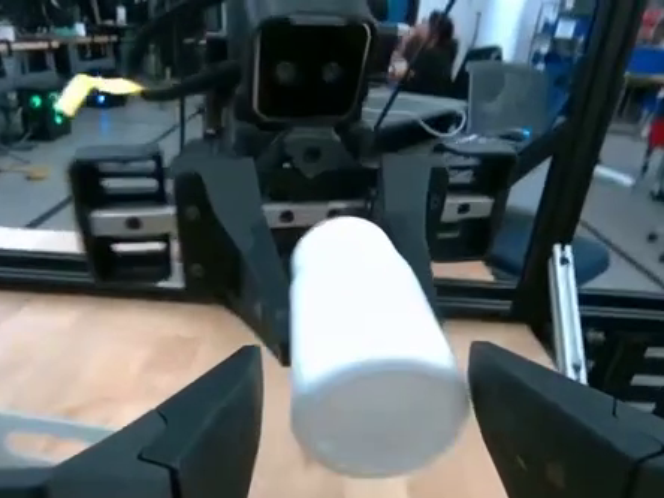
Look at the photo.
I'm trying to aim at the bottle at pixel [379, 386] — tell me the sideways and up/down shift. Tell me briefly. The offset is 0.3 centimetres to the right and 0.4 centimetres down.
